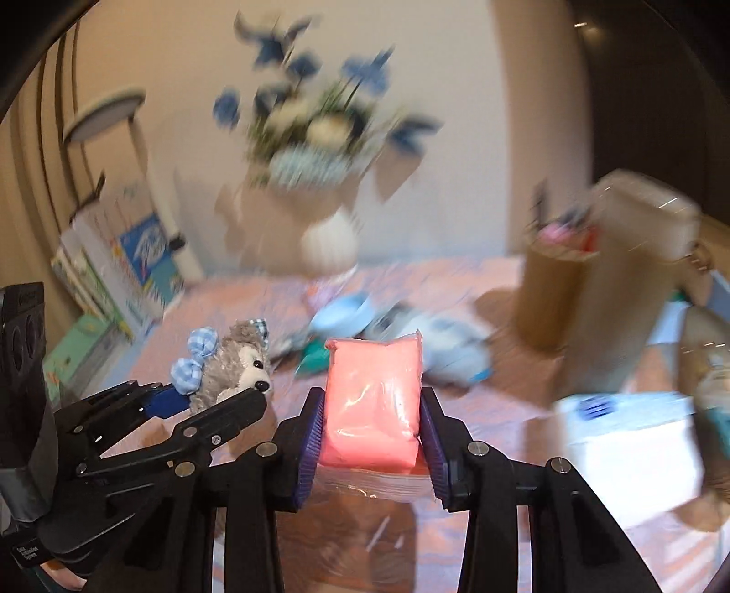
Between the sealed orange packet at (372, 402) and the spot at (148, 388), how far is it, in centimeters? 13.4 centimeters or so.
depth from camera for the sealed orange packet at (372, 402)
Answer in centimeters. I'd estimate 10.5 centimeters.
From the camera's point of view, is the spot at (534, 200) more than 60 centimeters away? No.
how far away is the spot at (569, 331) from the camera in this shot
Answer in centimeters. 22.5 centimeters from the camera.
